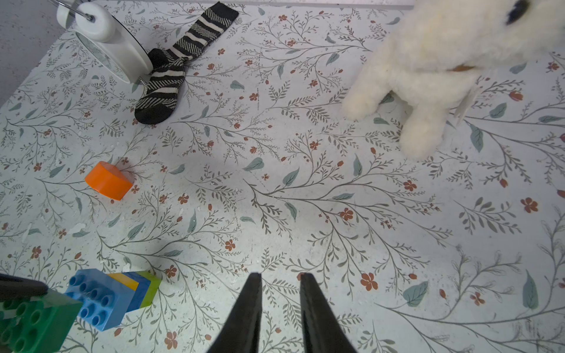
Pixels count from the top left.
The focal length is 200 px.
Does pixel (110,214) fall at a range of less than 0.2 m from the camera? No.
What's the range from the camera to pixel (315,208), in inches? Close to 10.9 in.
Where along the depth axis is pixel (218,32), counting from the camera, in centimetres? Close to 43.3 cm.
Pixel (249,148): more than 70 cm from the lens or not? No.
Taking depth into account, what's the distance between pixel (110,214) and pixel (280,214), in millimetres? Around 285 mm, point to point.
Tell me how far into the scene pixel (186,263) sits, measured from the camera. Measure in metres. That's 0.277 m.
